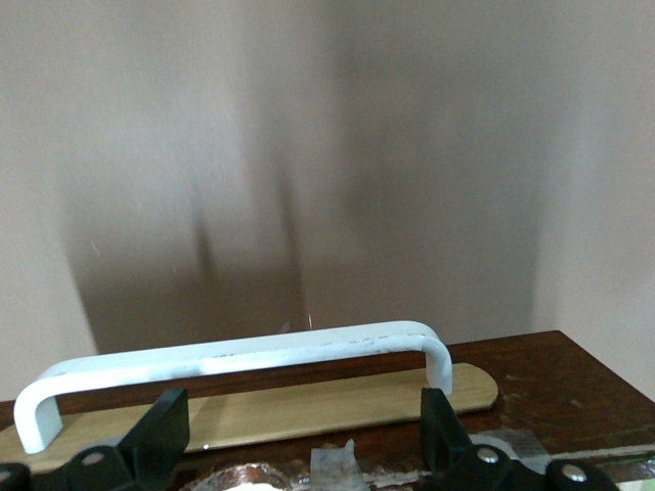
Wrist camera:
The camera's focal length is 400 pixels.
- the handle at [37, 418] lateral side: Left.
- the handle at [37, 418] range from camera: 0.164 metres.
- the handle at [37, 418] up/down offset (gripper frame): 0.008 metres down.
